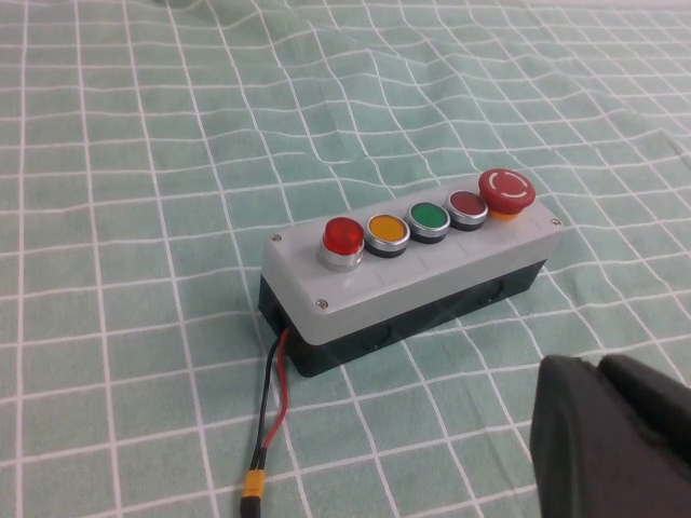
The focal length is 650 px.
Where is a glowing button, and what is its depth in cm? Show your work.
Location: (387, 232)
Opposite edges: (365, 236), (409, 236)
Span in pixels = 409 - 365 = 44 px
Actual span ~ 2.8 cm
Distance = focal length * actual span / span in pixels = 650 * 2.8 / 44 = 41.4 cm
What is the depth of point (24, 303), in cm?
42.0
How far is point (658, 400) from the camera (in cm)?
9.7
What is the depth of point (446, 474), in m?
0.383
